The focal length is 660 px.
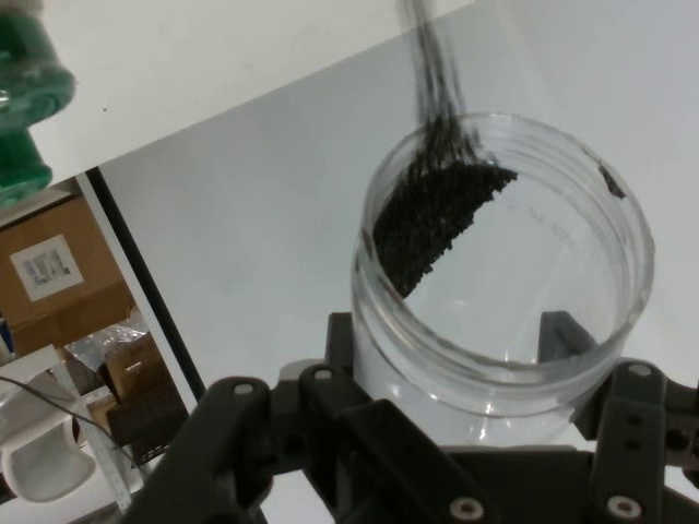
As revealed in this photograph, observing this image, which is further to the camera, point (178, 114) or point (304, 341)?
point (304, 341)

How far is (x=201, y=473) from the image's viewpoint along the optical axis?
0.355ft

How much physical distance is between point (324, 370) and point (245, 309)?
37.69 inches

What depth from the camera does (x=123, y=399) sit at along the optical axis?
70.19 inches

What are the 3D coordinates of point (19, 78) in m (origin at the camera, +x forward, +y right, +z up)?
(0.184, -0.091, 0.051)

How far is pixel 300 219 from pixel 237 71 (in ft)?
1.515

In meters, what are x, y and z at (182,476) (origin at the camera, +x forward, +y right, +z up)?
(0.107, -0.027, -0.035)

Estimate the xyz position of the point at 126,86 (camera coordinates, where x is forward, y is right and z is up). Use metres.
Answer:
(0.528, -0.178, 0.139)

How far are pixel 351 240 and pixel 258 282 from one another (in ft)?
0.547

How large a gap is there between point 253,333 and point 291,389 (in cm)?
95.9

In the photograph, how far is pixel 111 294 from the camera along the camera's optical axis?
122.1cm

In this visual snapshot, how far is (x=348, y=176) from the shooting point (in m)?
1.060

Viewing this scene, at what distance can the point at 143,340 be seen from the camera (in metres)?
1.446

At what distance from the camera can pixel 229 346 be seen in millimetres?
1096

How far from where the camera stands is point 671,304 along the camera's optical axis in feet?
3.254

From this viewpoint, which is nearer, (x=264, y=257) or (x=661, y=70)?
(x=661, y=70)

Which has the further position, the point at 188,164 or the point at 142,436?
the point at 142,436

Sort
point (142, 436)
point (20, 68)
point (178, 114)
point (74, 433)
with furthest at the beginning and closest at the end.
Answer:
point (74, 433) > point (142, 436) > point (178, 114) > point (20, 68)

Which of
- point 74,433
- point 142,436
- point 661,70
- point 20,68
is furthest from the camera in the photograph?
point 74,433

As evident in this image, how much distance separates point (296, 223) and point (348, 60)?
27.1 centimetres

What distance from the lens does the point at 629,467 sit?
105 mm

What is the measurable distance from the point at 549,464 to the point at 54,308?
1.255 m

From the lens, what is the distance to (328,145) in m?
1.058
